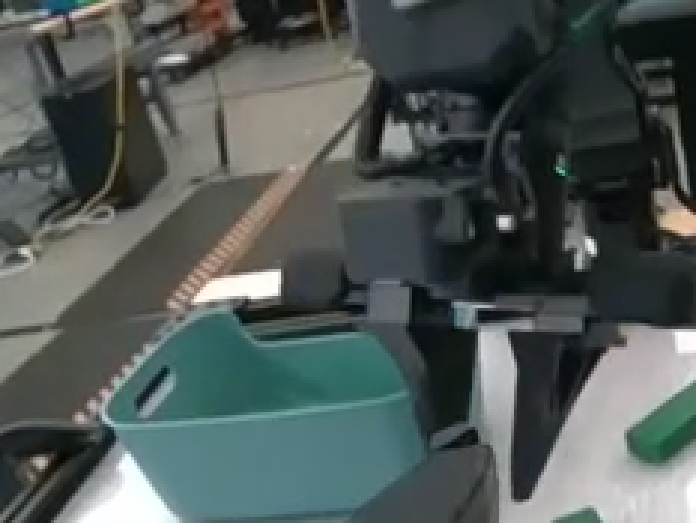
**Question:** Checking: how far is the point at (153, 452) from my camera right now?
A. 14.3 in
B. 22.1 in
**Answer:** B

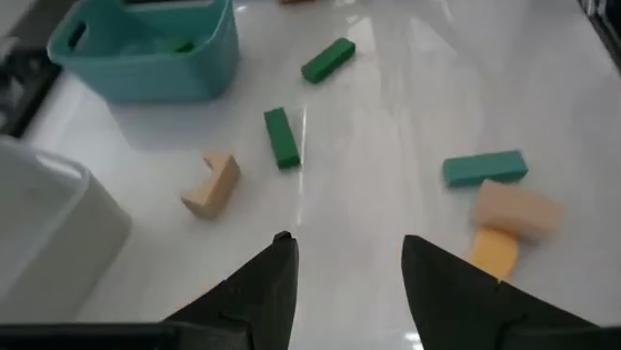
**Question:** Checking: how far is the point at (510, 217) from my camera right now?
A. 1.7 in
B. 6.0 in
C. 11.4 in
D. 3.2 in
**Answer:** C

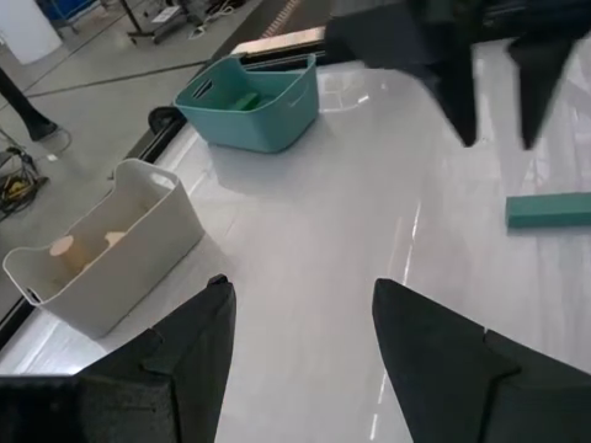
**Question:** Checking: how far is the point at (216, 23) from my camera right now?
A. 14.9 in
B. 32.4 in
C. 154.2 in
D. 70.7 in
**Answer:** C

